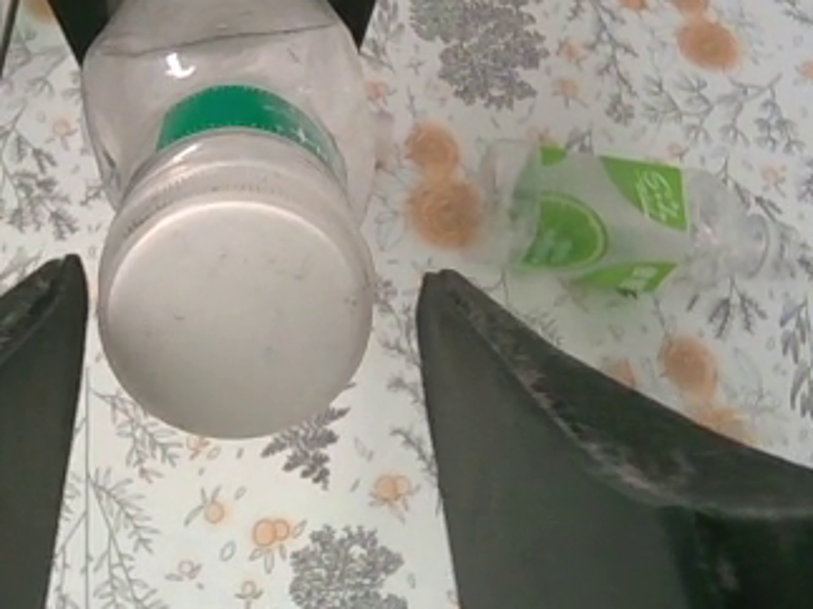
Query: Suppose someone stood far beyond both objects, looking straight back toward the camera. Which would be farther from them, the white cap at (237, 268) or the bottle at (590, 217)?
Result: The white cap.
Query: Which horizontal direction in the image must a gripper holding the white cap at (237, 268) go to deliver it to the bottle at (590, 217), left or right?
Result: Right.
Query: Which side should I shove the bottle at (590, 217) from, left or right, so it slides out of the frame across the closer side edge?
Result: Left.
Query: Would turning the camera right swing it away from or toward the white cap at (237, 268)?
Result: Away from.
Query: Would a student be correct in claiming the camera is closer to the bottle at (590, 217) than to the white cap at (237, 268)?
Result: No.
